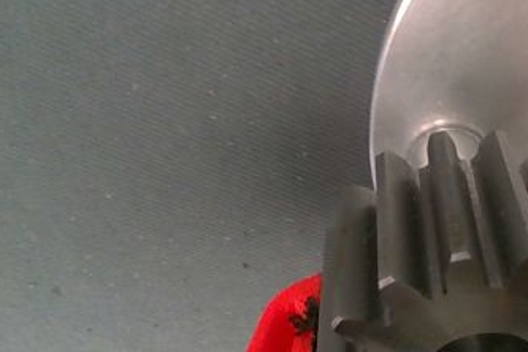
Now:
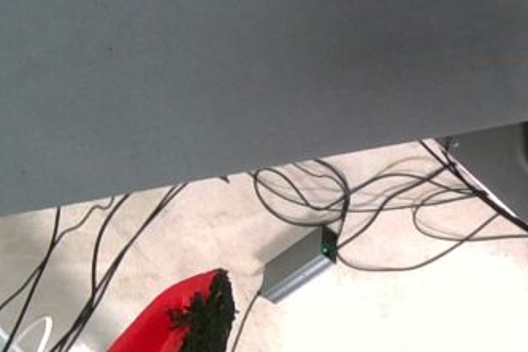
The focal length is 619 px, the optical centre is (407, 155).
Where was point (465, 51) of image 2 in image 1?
out of view
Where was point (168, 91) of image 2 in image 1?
out of view
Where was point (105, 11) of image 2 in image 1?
out of view
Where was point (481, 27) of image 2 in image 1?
out of view
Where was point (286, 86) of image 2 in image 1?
out of view
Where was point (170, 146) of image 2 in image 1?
out of view
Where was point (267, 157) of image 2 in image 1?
out of view
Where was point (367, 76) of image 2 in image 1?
out of view
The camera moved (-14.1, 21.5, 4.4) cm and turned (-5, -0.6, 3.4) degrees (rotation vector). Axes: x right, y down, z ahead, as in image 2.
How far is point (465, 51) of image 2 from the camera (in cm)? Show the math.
Match in image 1: out of view, so can't triangulate
Estimated depth ≈ 22.0 cm
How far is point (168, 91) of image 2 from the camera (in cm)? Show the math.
Match in image 1: out of view, so can't triangulate
Estimated depth ≈ 22.0 cm
